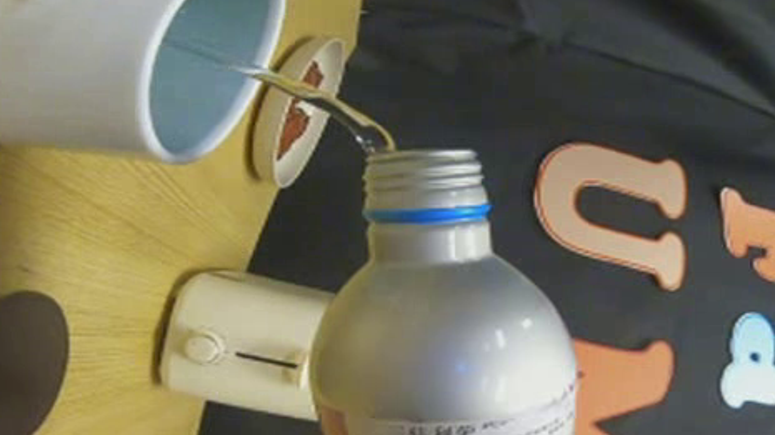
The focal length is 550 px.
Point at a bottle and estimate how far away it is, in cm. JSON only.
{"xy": [439, 352], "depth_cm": 10.4}
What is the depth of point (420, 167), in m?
0.108
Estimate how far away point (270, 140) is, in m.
0.510
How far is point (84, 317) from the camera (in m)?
0.305
